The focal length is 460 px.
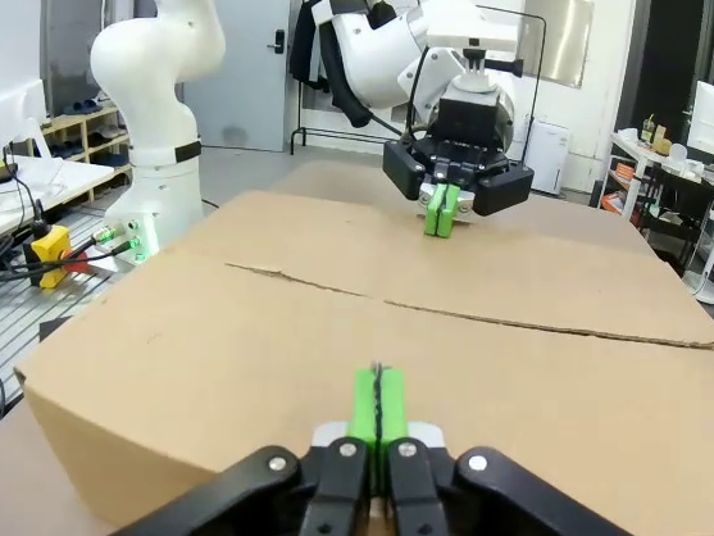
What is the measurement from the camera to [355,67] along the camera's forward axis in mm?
503

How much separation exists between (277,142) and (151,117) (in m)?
3.449

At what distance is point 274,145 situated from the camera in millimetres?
3910

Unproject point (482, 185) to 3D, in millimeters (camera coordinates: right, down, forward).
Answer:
(93, -61, 327)

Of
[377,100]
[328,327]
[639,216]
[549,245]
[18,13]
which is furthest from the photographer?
[639,216]

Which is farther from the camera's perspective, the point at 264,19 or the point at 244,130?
the point at 244,130

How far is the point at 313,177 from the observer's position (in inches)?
28.28

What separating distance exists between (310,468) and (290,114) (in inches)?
160.35

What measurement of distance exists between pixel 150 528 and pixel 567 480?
12.5 cm

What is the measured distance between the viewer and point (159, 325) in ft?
0.599

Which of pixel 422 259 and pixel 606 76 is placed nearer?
pixel 422 259

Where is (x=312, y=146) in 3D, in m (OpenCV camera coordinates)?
(-0.422, -1.142, 4.206)

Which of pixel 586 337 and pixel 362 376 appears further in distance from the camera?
pixel 586 337

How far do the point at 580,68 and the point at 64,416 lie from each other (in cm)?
420.8

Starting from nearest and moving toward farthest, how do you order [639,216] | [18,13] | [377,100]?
[377,100] < [18,13] < [639,216]

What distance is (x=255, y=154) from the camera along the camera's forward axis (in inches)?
153.20

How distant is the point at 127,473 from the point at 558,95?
4.146 m

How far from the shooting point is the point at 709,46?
9.574 ft

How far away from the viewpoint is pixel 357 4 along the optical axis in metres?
0.485

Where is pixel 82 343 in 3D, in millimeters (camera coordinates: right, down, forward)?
(-113, 31, 164)

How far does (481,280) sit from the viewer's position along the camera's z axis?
26.2 centimetres

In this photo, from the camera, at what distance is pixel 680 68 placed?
310.3cm

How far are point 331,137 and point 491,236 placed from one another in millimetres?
4018
